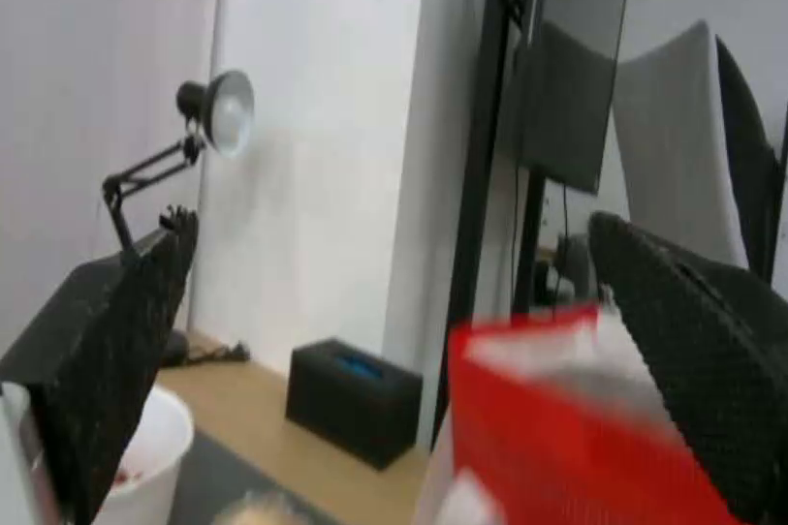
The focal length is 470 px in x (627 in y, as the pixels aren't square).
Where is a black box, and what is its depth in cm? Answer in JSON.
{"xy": [353, 398], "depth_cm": 74.4}
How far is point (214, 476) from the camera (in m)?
0.647
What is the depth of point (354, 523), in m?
0.615
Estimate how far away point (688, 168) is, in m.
1.378
